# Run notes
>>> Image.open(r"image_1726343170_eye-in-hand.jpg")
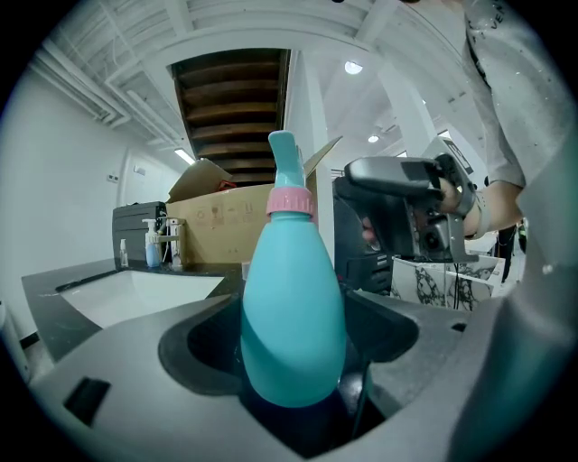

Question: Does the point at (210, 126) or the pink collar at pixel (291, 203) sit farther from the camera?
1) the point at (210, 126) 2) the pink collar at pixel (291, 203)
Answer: 1)

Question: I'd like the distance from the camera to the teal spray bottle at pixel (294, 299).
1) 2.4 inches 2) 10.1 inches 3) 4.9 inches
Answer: 1)

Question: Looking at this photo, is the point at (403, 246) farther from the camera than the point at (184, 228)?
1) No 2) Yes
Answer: 1)

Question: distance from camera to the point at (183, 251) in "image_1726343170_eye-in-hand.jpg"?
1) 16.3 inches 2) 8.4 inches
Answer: 1)

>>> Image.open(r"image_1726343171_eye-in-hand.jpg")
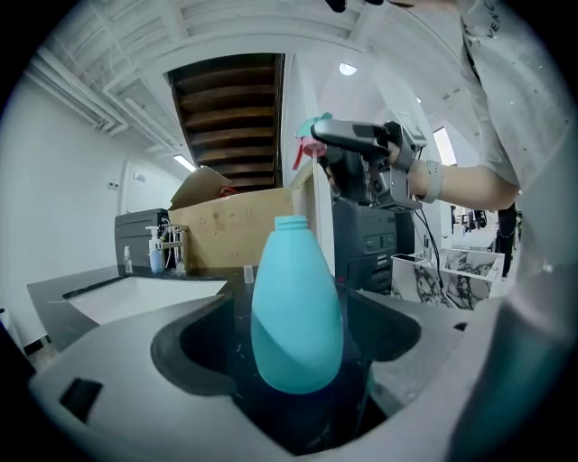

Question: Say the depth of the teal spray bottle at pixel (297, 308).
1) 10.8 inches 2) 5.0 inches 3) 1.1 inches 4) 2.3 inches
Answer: 4)

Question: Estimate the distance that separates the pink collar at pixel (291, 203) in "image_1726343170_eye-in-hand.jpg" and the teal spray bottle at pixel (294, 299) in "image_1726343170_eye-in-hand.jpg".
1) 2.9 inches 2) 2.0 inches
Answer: 2)

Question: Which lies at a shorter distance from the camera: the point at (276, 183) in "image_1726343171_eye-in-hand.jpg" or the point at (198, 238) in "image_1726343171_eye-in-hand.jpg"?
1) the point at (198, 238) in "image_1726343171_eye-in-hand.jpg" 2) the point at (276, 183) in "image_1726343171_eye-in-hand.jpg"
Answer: 1)

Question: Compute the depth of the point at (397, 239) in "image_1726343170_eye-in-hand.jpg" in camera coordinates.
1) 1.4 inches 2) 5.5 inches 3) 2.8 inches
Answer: 2)

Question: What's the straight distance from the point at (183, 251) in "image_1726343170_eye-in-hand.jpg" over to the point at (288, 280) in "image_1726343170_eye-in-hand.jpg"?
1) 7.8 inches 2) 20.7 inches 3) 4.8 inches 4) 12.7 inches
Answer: 2)

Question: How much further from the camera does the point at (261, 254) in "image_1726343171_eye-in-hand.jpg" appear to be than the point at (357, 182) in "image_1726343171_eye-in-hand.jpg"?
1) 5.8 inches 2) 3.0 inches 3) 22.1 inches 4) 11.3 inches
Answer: 4)

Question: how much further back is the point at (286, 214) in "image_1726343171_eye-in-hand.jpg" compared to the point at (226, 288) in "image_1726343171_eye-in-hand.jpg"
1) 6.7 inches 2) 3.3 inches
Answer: 1)

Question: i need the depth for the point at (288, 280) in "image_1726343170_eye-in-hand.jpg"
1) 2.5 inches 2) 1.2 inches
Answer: 1)

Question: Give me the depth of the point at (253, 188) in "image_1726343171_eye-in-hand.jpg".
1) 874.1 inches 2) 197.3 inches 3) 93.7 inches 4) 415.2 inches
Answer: 3)

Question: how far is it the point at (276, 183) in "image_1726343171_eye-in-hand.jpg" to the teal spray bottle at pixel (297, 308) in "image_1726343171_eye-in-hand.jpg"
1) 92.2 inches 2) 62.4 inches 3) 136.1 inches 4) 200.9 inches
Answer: 1)

